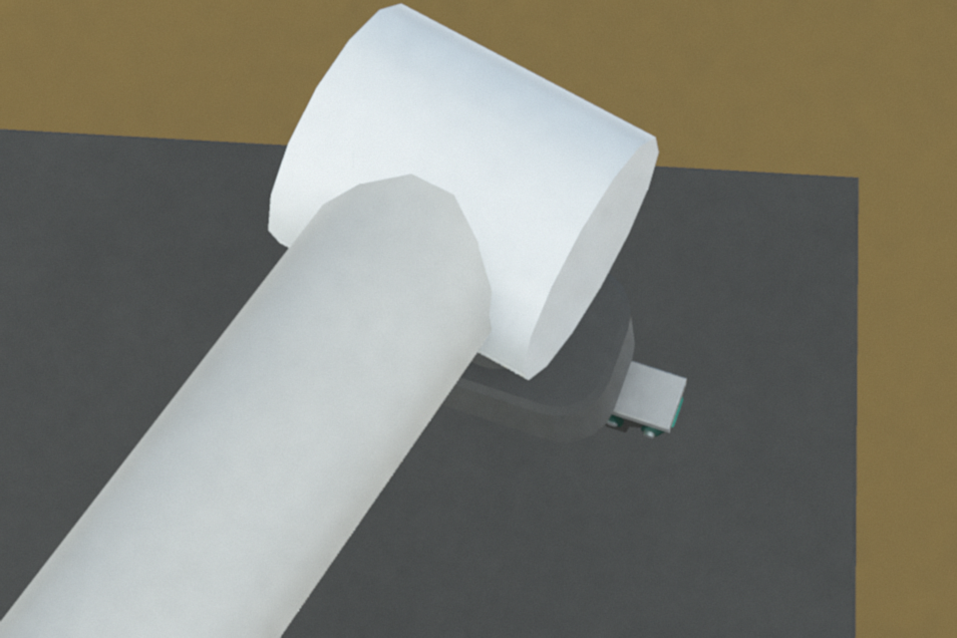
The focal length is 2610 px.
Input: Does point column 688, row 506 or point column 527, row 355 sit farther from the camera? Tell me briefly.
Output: Looks like point column 688, row 506.
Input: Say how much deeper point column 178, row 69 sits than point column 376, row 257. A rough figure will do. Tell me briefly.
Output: I'd say 49 inches.
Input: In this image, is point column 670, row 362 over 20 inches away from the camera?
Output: yep
